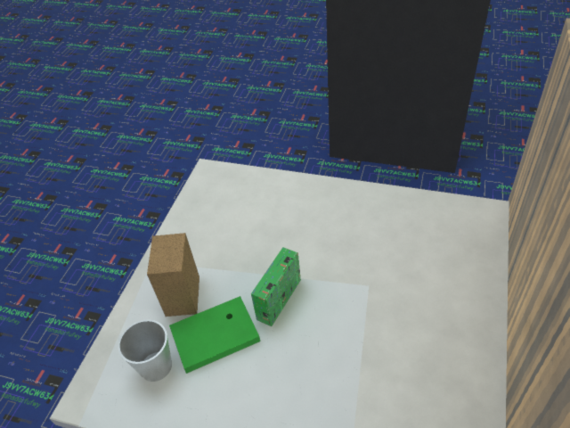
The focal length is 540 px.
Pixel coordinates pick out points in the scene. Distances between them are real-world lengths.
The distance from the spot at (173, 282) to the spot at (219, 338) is 13.2 cm.
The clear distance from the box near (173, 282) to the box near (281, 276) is 11.7 cm.
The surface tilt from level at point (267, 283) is 0°.
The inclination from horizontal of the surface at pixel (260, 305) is 90°.
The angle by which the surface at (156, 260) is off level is 0°.
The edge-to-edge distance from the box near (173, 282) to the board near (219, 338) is 1.1 cm.
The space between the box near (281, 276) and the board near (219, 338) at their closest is 1.0 cm.
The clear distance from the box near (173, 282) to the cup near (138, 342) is 6.2 cm.
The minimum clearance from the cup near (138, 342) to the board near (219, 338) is 1.4 cm.
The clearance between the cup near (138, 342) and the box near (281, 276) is 15.7 cm.
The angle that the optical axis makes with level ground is 47°.
